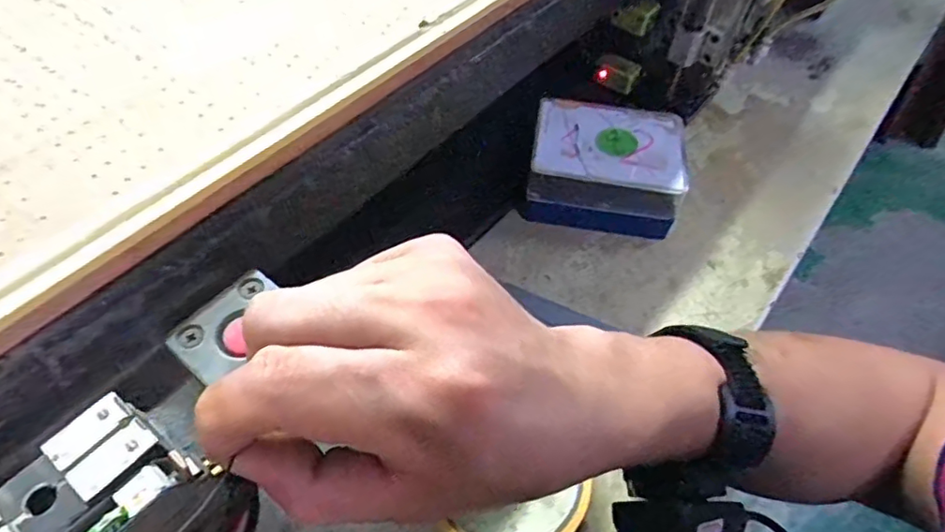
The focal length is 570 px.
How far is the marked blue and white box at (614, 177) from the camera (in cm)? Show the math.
Opposite edges: (530, 159), (689, 183)
Real size ≈ 12.0 cm
Size in the image = √((689 - 530)² + (183 - 159)²) = 161 px
Depth = focal length × real size / size in the image = 570 × 12.0 / 161 = 42.5 cm
